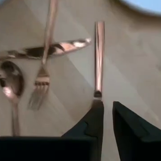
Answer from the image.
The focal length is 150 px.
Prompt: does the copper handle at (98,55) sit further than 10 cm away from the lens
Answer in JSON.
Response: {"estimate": true}

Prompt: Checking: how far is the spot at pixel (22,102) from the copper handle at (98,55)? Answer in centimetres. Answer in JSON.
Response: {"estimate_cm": 12.8}

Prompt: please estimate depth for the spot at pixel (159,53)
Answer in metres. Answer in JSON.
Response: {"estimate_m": 0.207}

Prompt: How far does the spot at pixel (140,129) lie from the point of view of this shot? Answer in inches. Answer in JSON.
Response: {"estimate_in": 2.5}

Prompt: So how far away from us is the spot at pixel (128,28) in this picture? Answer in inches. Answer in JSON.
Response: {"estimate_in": 8.6}

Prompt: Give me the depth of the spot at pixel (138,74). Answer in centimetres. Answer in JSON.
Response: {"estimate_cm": 20.5}

